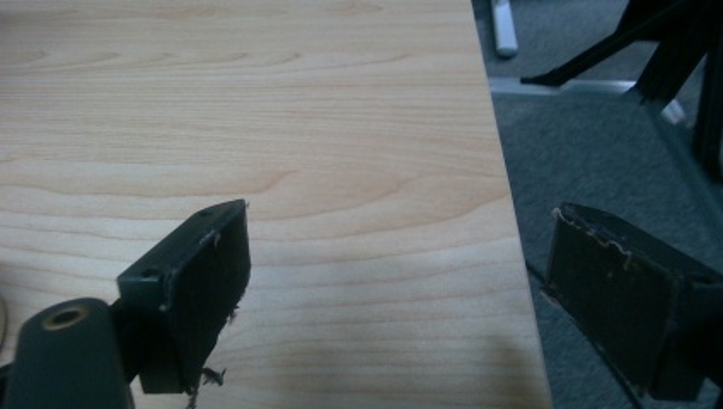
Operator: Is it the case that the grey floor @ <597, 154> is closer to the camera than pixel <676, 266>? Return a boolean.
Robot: False
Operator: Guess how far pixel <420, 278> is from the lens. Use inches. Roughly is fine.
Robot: 5 inches
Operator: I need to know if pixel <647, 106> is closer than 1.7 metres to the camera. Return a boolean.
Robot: True
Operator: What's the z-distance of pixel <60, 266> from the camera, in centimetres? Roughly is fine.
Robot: 14 centimetres
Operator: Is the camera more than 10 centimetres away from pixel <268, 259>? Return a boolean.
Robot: True
